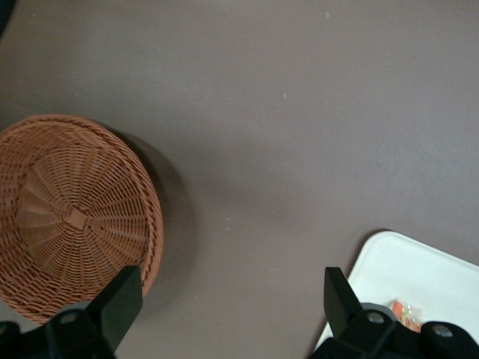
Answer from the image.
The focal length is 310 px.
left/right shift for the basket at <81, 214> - Left 240 mm.
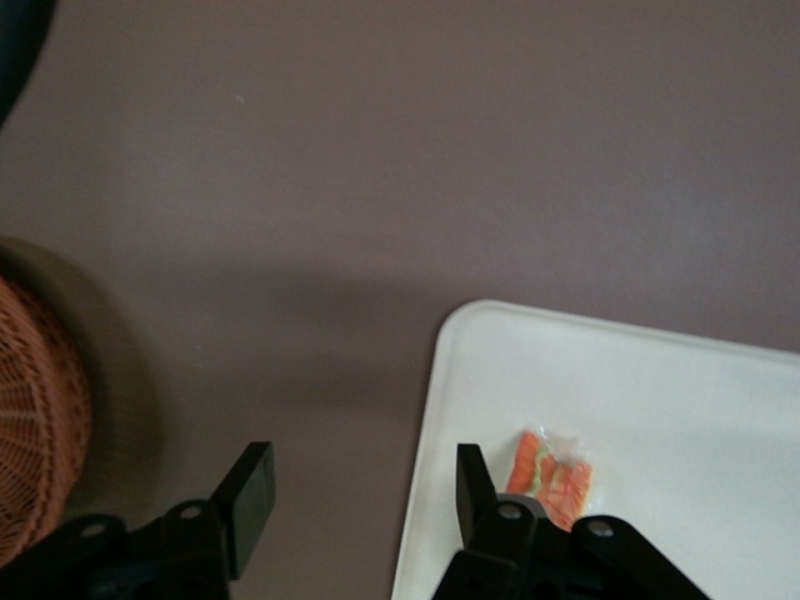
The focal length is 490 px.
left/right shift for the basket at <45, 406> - Left 225 mm.
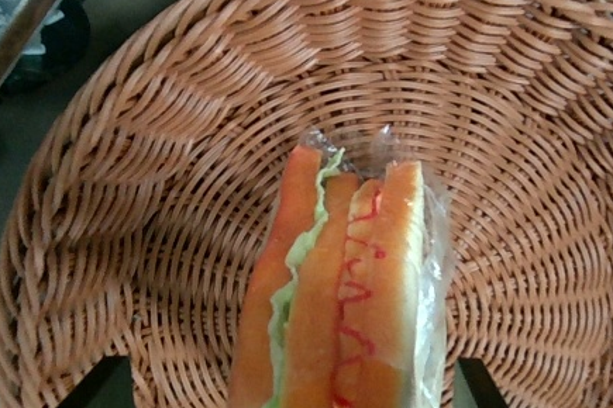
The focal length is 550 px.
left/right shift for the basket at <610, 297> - Right 140 mm.
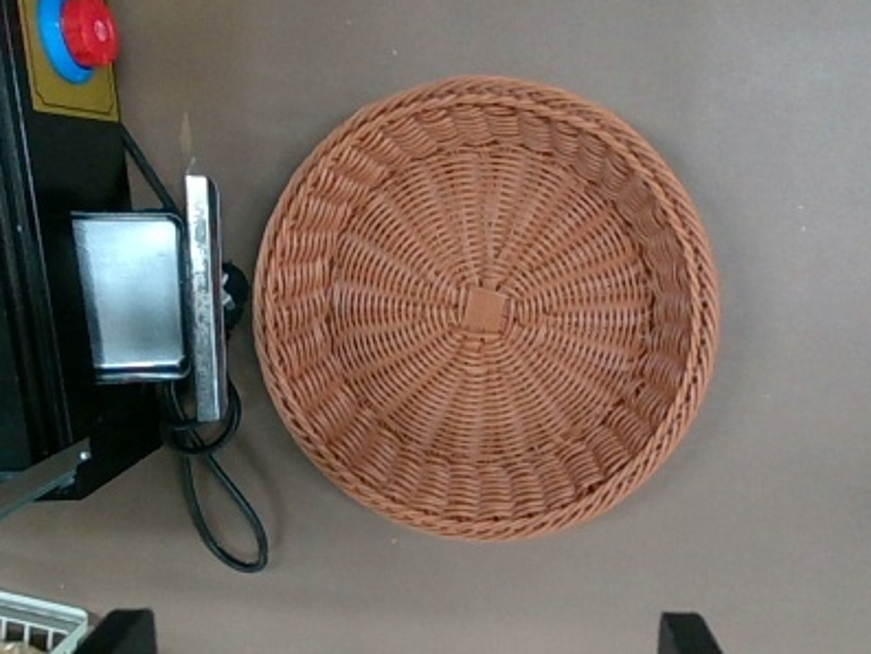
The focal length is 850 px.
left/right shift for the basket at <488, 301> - Right 21 mm.
